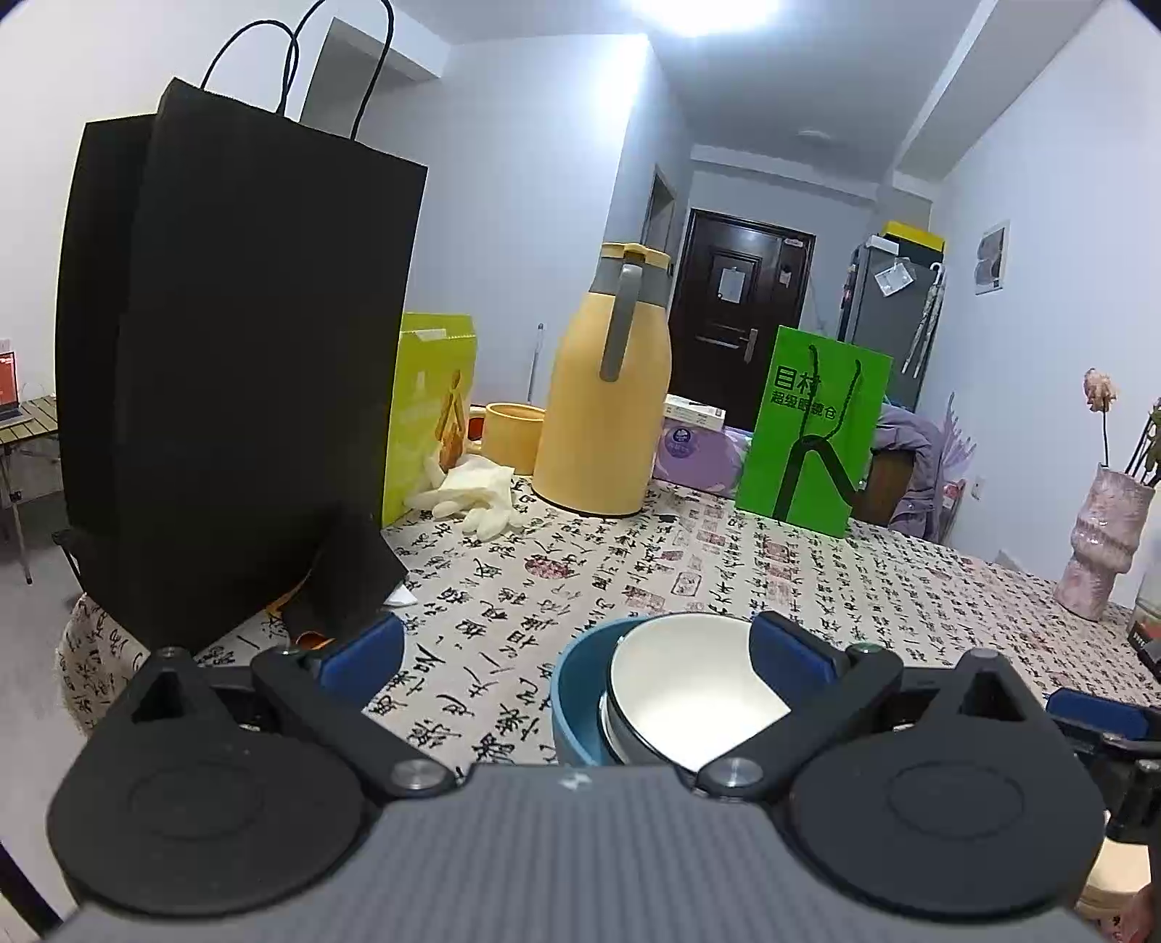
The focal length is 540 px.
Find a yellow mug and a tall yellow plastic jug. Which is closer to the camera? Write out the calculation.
Yellow mug: at (514, 427), depth ≈ 71.6 cm
Tall yellow plastic jug: at (614, 358), depth ≈ 56.3 cm
Depths: 56.3 < 71.6
Closer: tall yellow plastic jug
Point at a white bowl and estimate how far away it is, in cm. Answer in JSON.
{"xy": [687, 696], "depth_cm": 26.4}
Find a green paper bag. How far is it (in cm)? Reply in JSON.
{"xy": [824, 387], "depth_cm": 70.3}
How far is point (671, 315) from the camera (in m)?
4.96
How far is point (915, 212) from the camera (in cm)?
303.6
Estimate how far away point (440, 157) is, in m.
2.95
